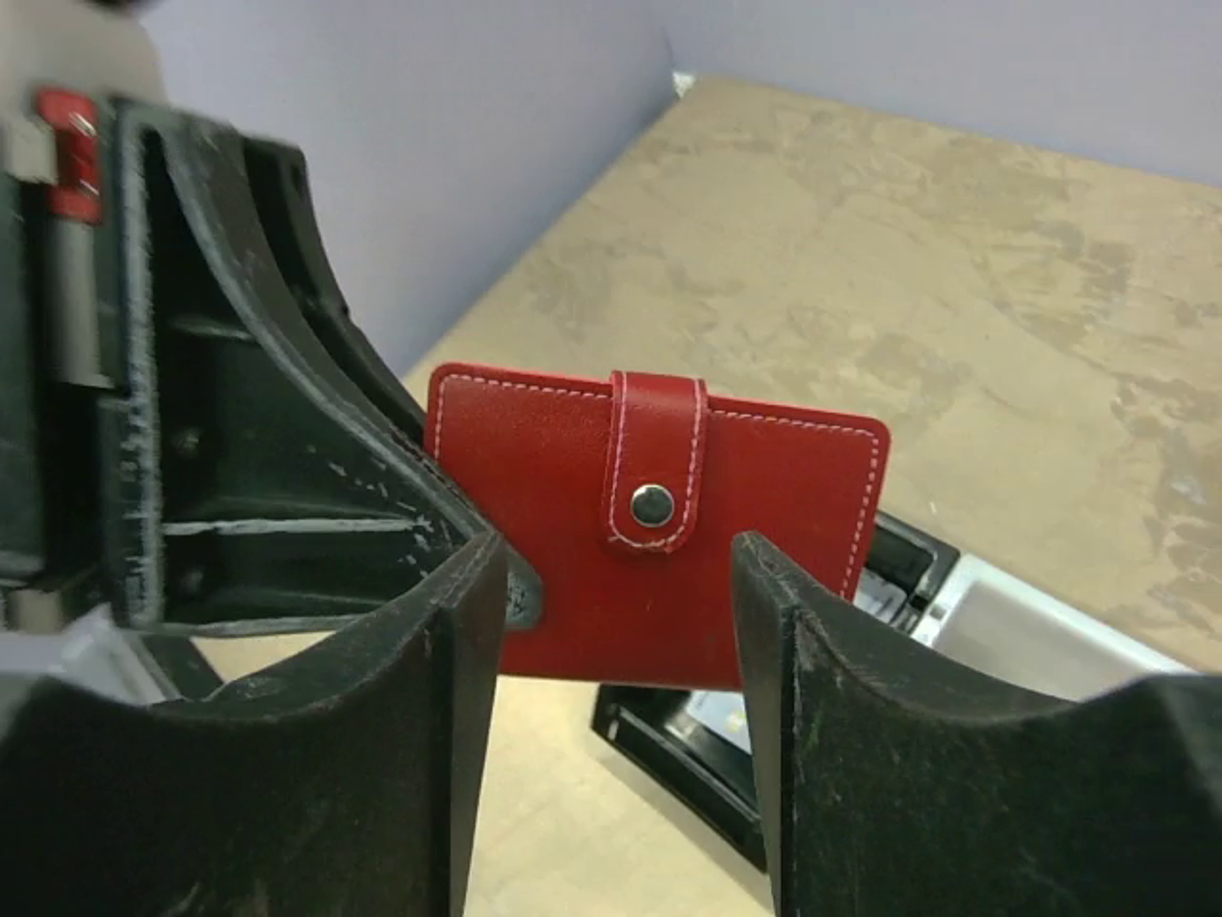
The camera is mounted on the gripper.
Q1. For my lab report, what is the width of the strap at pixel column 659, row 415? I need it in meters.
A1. 0.021 m

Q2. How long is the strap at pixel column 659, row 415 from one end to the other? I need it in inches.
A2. 1.6 in

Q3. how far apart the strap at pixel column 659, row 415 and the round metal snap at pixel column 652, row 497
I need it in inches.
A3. 0.7 in

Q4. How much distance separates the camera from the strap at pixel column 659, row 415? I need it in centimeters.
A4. 16.3 cm

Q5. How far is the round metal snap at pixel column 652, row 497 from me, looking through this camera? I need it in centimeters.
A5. 16.7 cm

